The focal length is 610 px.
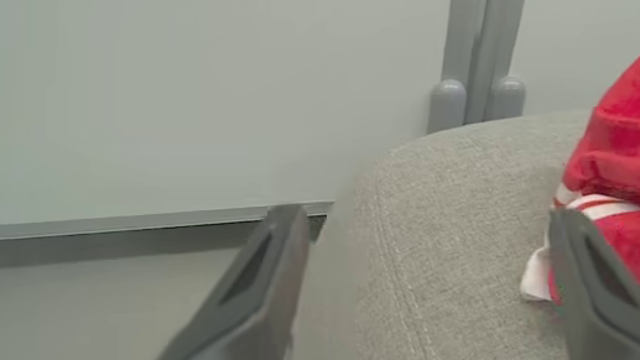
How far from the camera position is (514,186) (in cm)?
31.5

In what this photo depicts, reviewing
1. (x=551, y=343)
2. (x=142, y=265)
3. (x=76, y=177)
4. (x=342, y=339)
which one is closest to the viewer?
(x=551, y=343)

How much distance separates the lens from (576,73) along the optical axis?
66.6 cm

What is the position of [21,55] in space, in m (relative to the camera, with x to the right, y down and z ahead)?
(-0.269, -0.114, 0.588)

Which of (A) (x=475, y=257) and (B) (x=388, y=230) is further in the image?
(B) (x=388, y=230)

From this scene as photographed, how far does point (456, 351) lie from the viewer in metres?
0.251

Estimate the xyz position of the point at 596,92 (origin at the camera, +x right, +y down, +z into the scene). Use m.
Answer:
(0.328, -0.104, 0.685)

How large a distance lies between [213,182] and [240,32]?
182 millimetres

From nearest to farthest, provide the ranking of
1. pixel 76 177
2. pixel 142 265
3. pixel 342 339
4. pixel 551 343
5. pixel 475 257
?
pixel 551 343 → pixel 475 257 → pixel 342 339 → pixel 76 177 → pixel 142 265

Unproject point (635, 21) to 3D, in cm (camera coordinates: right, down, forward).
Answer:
(34.9, -17.6, 63.0)

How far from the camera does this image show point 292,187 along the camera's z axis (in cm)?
71.5

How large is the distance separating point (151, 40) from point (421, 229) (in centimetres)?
38.3

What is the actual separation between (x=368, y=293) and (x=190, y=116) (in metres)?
0.391

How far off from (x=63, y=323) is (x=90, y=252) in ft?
0.359

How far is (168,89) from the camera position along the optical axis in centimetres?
62.5

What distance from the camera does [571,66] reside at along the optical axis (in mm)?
659

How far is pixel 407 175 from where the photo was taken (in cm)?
35.2

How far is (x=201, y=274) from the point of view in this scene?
74.9 cm

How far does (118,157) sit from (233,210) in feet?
0.455

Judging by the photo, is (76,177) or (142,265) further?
(142,265)

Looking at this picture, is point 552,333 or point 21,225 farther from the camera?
point 21,225

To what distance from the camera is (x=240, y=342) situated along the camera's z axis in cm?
8.2

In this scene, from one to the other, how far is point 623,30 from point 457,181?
1.431 feet
